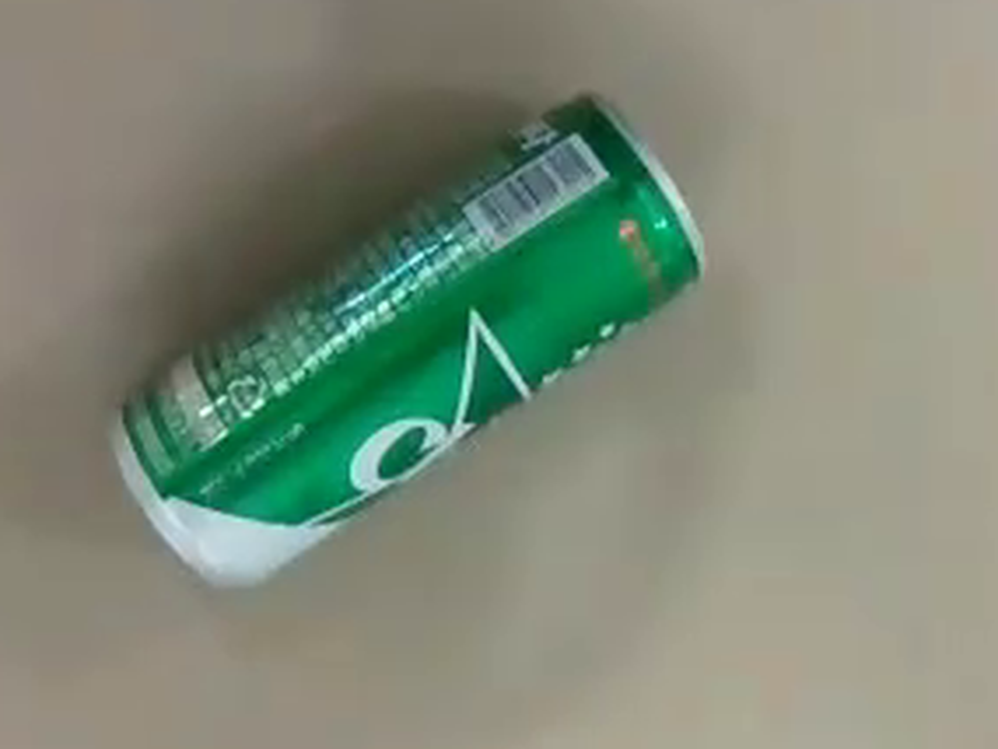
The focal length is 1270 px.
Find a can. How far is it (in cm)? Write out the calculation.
Location: (414, 344)
Edges: (147, 519), (664, 171)
Size in pixels = sqrt((664 - 147)**2 + (519 - 171)**2) = 623 px
Actual size ~ 13.1 cm
Distance = focal length * actual size / size in pixels = 1270 * 13.1 / 623 = 26.7 cm
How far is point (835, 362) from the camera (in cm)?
33.0
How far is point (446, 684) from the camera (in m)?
0.34
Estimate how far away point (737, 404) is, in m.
0.33
